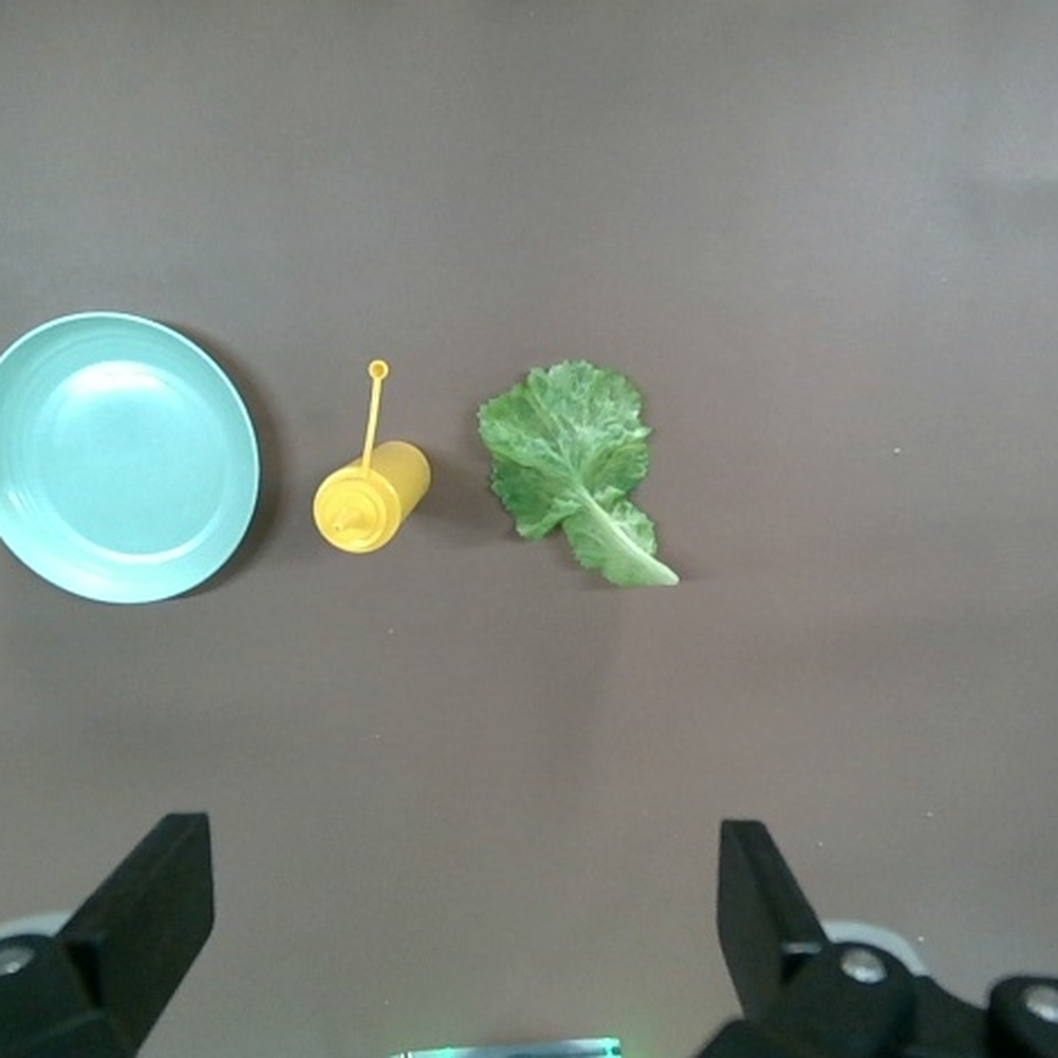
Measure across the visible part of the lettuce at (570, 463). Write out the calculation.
Physical size ~ 14.3 cm
Endpoints: (551, 366), (591, 570)
Size in pixels = sqrt((591 - 551)**2 + (570 - 366)**2) = 208 px
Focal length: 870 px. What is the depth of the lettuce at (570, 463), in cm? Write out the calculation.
Distance from the camera = focal length * physical size / size in pixels = 870 * 14.3 / 208 = 59.8 cm
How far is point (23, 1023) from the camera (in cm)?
9.4
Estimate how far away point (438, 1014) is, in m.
0.698
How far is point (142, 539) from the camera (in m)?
0.616
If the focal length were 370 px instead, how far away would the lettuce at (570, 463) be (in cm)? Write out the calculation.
Distance from the camera = focal length * physical size / size in pixels = 370 * 14.3 / 208 = 25.4 cm
